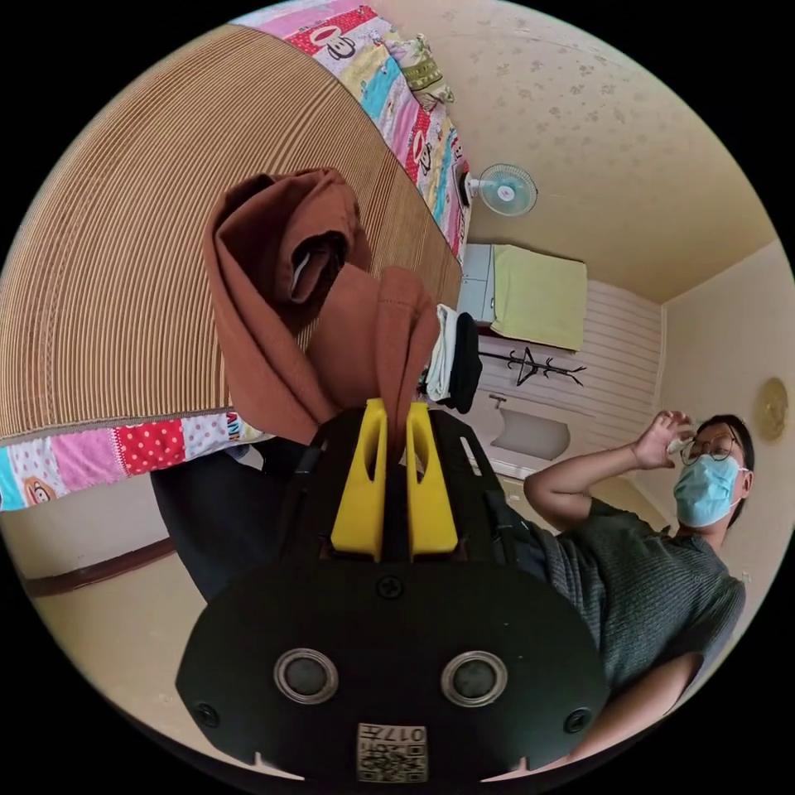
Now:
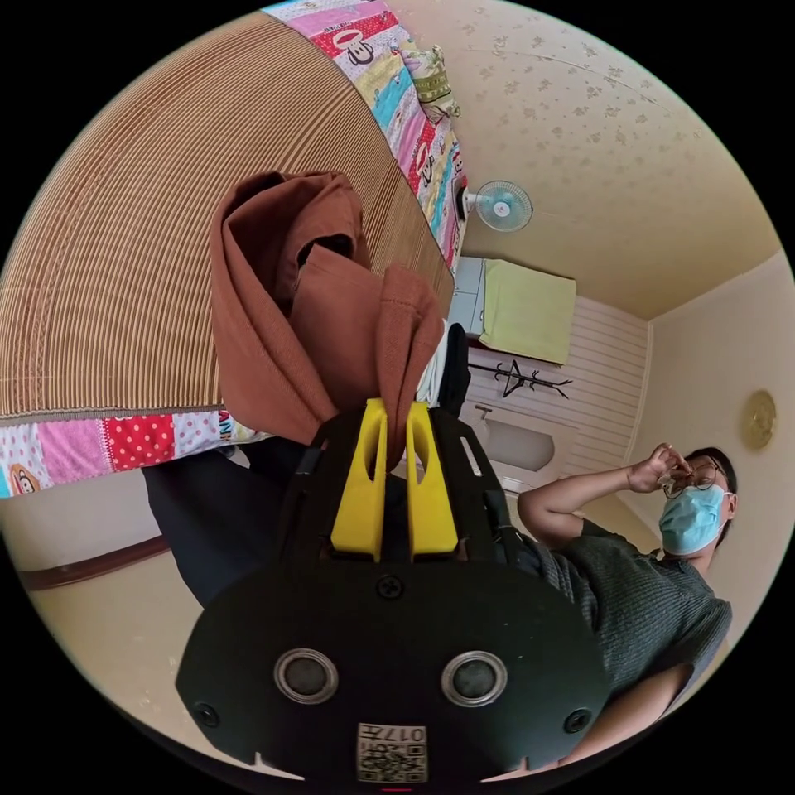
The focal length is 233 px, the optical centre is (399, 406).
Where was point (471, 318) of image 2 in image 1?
[482, 305]
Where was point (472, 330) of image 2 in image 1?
[483, 318]
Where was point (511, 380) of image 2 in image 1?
[524, 368]
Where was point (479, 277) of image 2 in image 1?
[488, 264]
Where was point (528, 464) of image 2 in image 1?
[544, 453]
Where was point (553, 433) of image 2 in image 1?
[568, 421]
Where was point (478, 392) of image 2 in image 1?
[491, 381]
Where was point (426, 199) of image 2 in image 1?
[426, 188]
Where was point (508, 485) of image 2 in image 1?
[522, 475]
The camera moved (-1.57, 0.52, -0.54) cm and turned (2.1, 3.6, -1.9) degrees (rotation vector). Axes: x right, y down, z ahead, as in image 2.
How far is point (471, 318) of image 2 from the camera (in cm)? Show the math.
In image 1: (482, 305)
Lens distortion: too large to triangulate
Estimated depth: about 230.3 cm
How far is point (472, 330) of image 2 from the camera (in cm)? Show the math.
In image 1: (483, 318)
Lens distortion: small
Without the rotation = (483, 318) rotated by (-2.1, -3.6, 1.9) degrees = (468, 332)
Disparity in x = 468 - 472 = -4 px, too small to triangulate
Estimated depth: about 230.9 cm
